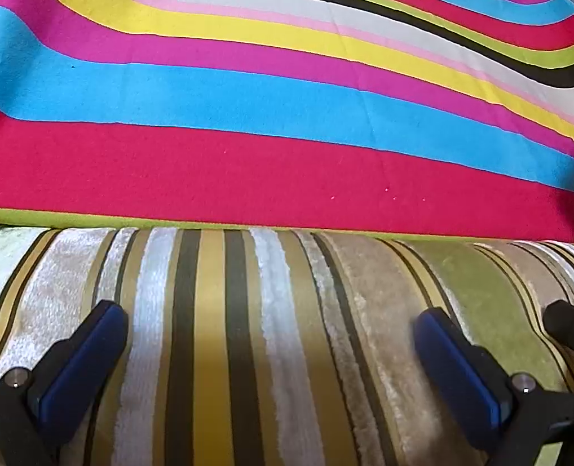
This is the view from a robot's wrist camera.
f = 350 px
depth reading for the spot at (95, 198) = 16.7 centimetres
the spot at (111, 167) depth = 17.7 centimetres
the spot at (111, 167) → the spot at (95, 198) length = 2.2 centimetres
the spot at (516, 359) depth = 11.1 centimetres
distance camera to the spot at (127, 358) = 9.7 centimetres
the spot at (516, 359) → the spot at (442, 406) length = 4.7 centimetres
the spot at (454, 369) vs the spot at (206, 244) nearer camera = The spot at (454, 369)
